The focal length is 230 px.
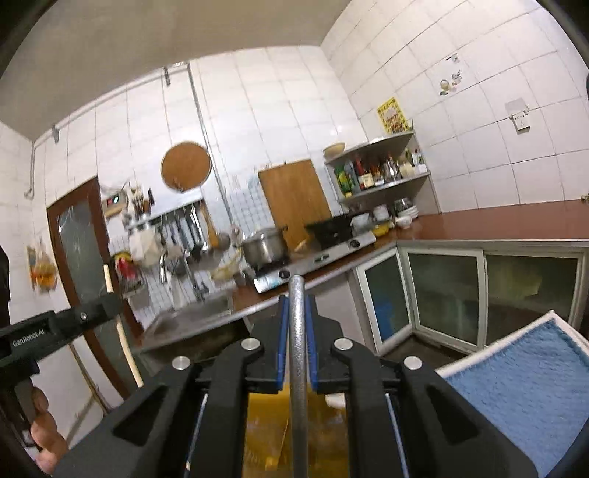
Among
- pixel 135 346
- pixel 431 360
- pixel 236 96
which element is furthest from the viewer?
pixel 236 96

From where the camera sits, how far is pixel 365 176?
59.47 inches

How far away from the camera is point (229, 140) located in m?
1.470

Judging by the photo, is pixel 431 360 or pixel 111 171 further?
pixel 111 171

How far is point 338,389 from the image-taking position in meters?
0.065

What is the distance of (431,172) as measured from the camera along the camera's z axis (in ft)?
4.452

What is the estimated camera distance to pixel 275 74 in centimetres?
157.8

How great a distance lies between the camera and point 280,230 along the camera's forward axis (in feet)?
3.941

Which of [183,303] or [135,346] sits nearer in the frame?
[135,346]

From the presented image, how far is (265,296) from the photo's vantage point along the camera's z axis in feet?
3.363

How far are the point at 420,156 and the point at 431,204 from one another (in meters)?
0.364

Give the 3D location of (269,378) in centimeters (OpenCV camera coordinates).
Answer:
(-0.9, 4.5, 6.4)

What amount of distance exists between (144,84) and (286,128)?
1.331 meters

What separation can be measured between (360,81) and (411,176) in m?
0.999

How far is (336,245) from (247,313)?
0.564 m

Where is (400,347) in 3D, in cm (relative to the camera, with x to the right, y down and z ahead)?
(67.7, 68.6, 123.7)

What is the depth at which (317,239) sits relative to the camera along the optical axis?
1.489 m

